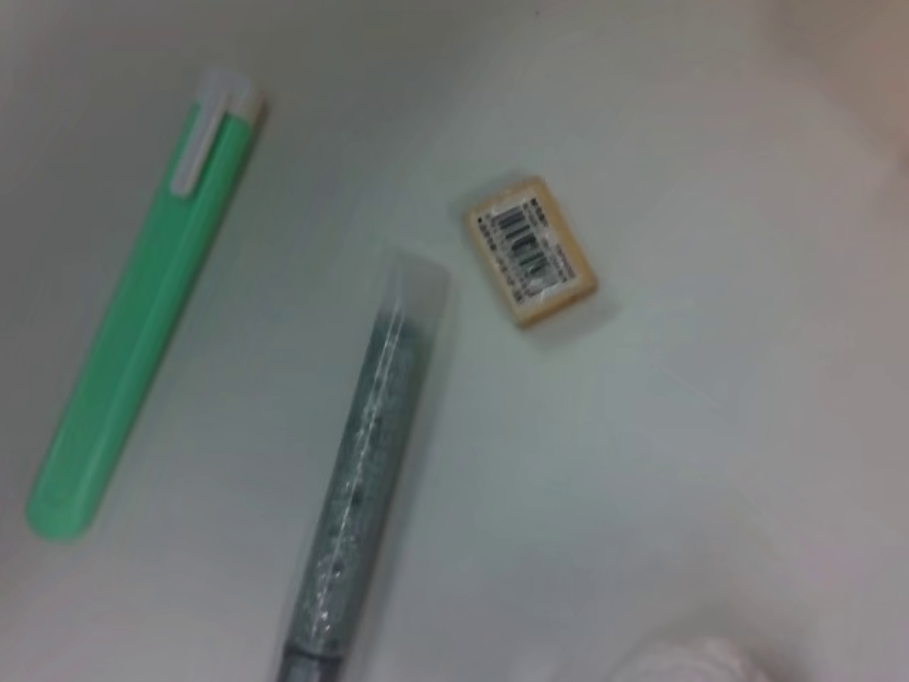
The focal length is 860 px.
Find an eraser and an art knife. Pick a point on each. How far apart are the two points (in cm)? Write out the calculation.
Eraser: at (534, 252), depth ≈ 21.0 cm
Art knife: at (117, 361), depth ≈ 21.7 cm
Gap in the image plane ≈ 10.7 cm
Depth gap = 21.7 − 21.0 = 0.7 cm
Total distance = √(gap in the image plane² + depth gap²) = √(10.7² + 0.7²) = 10.7 cm
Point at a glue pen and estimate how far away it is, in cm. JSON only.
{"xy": [354, 498], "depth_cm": 20.1}
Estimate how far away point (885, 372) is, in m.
0.206
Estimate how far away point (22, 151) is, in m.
0.238
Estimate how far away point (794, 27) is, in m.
0.223
